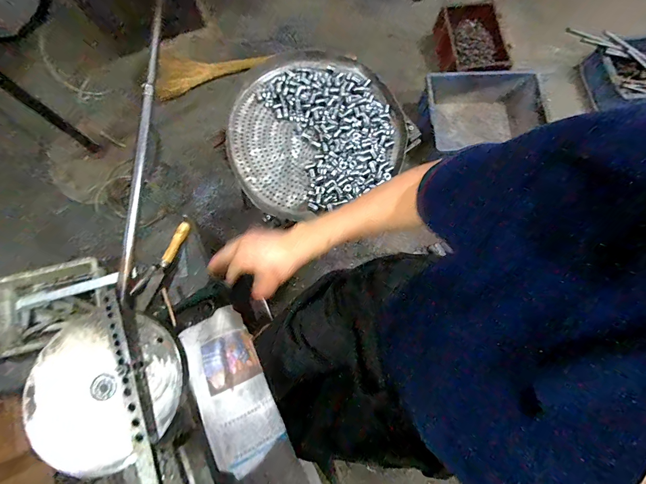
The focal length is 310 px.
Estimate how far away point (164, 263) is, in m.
0.54
